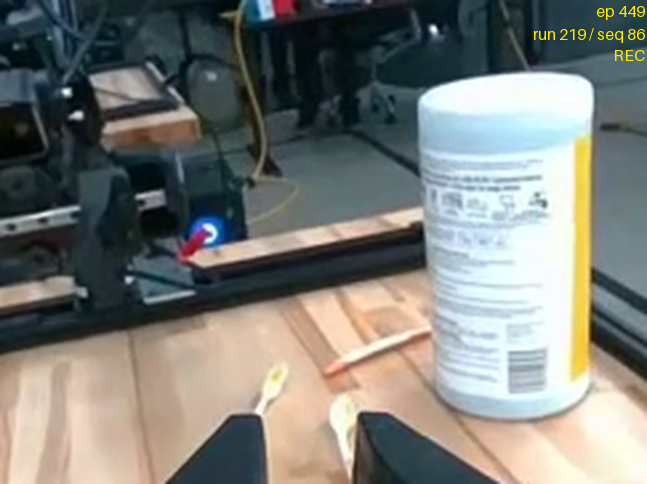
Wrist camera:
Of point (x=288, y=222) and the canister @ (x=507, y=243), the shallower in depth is the canister @ (x=507, y=243).
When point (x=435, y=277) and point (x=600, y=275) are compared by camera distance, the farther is point (x=600, y=275).
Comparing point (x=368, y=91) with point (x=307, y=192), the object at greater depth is point (x=368, y=91).
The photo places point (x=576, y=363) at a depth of 59 centimetres.
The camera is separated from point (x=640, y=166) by 387 centimetres.
